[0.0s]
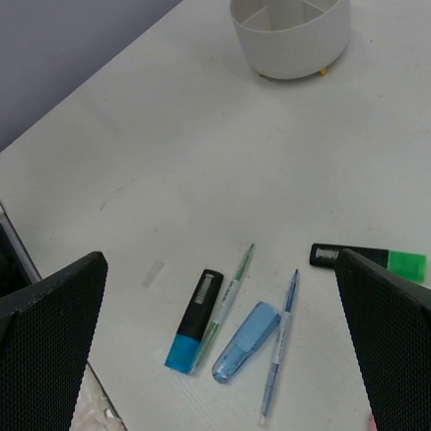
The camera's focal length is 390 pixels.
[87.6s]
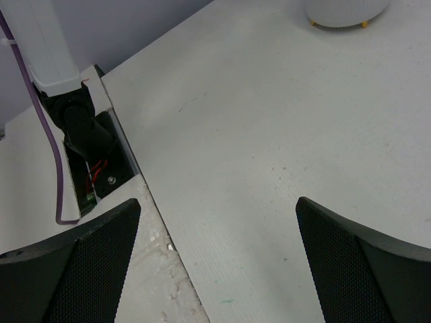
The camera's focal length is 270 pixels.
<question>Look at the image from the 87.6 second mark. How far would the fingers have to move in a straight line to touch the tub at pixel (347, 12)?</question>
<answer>422 mm.</answer>
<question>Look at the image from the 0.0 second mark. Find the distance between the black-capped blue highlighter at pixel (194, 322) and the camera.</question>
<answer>387 mm.</answer>
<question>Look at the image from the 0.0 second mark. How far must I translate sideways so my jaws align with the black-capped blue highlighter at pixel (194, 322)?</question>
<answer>Left by 29 mm.</answer>
